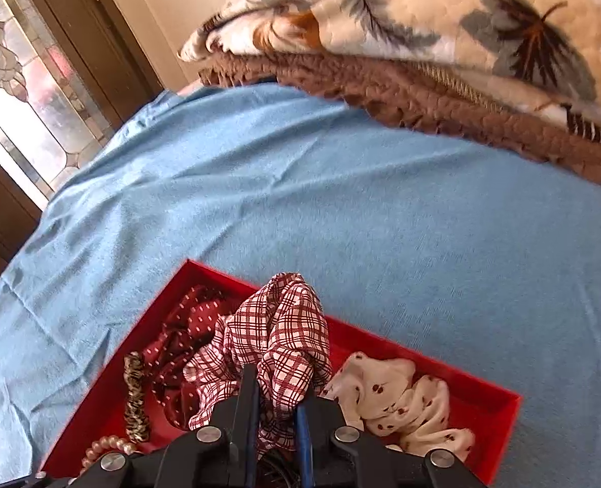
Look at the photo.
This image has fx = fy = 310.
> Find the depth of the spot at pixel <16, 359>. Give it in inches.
I'd say 9.3 in.
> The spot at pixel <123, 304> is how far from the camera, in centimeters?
It's about 25.4 cm away.
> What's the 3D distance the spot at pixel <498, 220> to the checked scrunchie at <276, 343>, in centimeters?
Estimated: 21.9 cm.
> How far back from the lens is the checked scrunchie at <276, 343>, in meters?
0.111 m from the camera.
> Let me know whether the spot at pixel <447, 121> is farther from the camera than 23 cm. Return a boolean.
True
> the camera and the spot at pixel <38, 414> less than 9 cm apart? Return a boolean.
False
